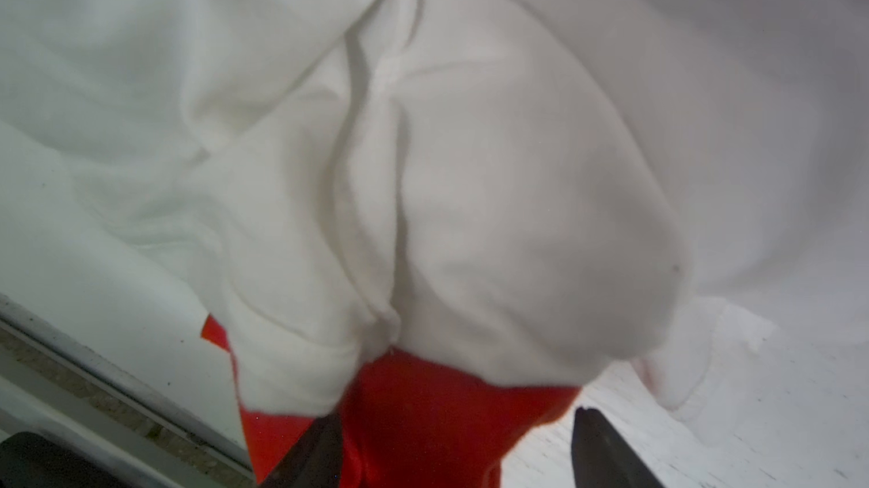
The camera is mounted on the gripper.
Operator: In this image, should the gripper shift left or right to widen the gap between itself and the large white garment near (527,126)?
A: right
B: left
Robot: B
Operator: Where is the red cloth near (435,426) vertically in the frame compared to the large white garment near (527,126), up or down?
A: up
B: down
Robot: B
